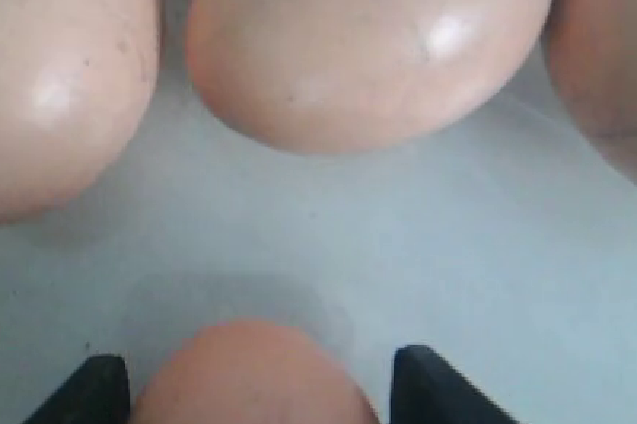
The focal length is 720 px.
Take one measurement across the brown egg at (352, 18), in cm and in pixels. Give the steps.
Actual span ≈ 5.2 cm
Endpoints: (188, 18), (544, 18)
Span in pixels = 544 − 188 = 356 px
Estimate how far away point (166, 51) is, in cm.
14.0
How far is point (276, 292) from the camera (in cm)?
13.4
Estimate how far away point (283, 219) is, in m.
0.136
